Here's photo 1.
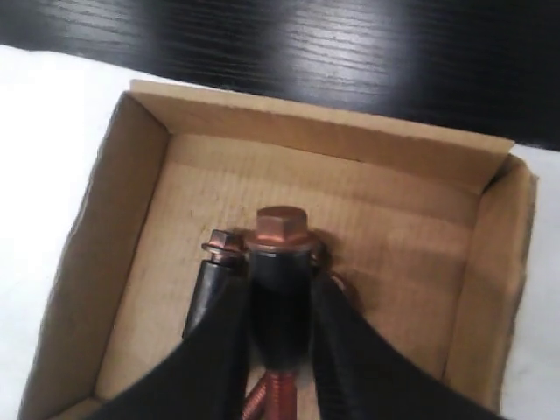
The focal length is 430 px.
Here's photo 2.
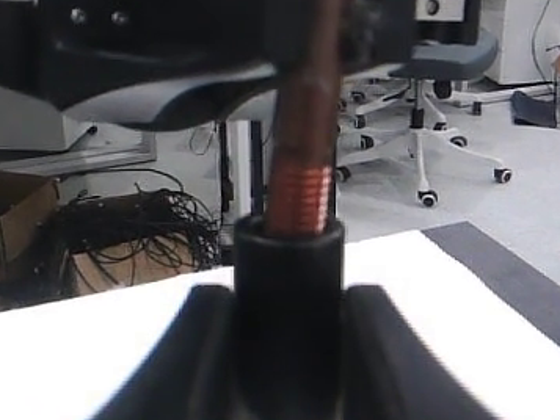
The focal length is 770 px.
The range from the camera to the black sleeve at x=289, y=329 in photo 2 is 11.0 cm.
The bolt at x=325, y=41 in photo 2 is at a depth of 10.4 cm.
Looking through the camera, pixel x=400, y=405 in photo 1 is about 6.3 cm away.
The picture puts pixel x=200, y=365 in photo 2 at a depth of 9.3 cm.
